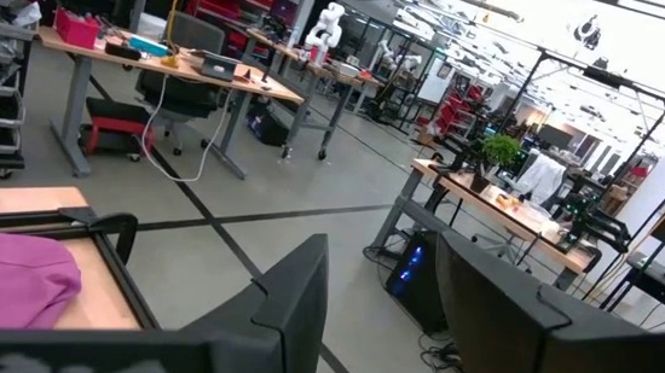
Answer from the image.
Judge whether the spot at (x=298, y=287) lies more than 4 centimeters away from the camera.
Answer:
Yes.
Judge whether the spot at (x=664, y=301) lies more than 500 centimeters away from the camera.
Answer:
No.
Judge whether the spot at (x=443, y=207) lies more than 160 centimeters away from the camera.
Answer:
Yes.
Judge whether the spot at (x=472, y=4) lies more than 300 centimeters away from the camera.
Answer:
Yes.
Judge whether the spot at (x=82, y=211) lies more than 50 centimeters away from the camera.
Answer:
Yes.
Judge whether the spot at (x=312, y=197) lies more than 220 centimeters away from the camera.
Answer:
Yes.
